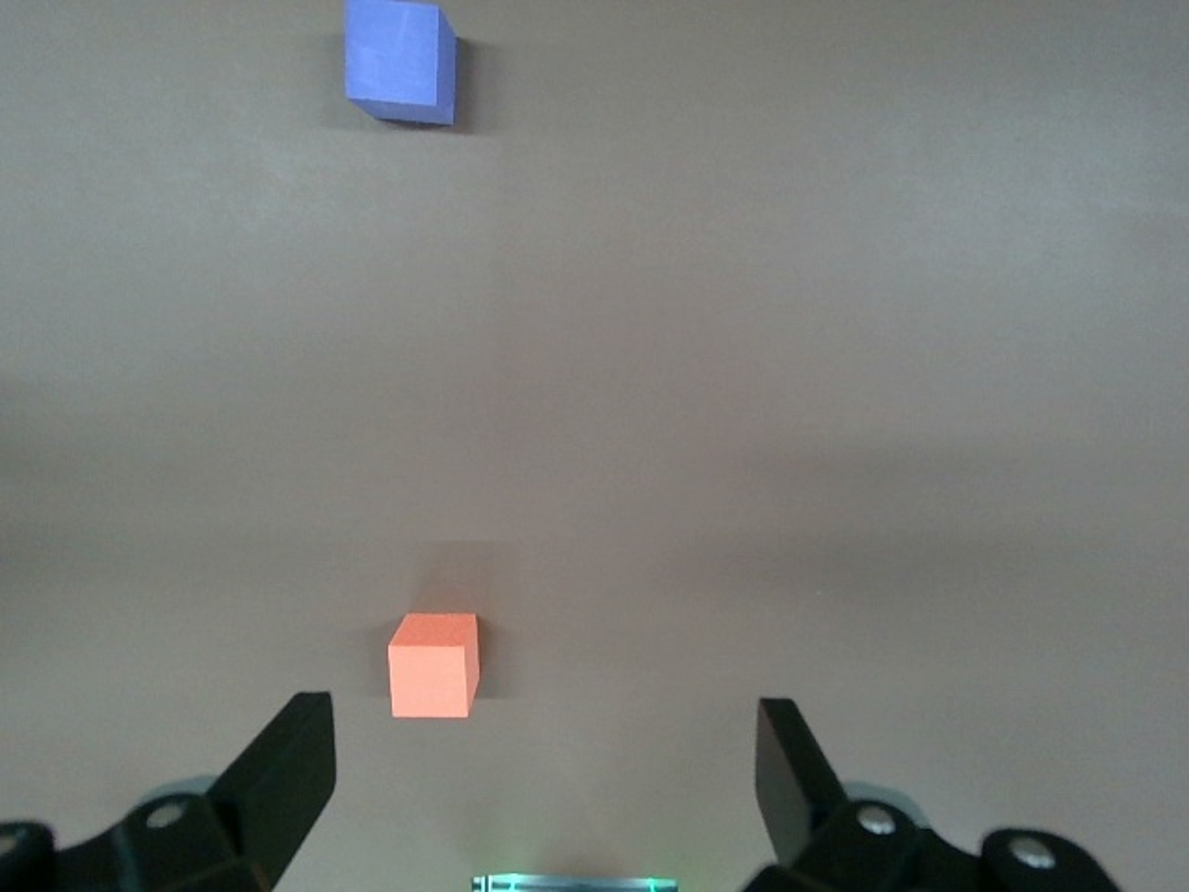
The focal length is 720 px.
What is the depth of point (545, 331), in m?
0.561
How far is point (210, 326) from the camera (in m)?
0.556
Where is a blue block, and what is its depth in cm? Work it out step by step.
Position in the image: (402, 47)
Opposite edges: (346, 62), (456, 62)
Size in pixels = 456 - 346 = 110 px
True size ≈ 7.3 cm
Depth = focal length · true size / size in pixels = 720 · 7.3 / 110 = 47.8 cm
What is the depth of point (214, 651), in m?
0.618
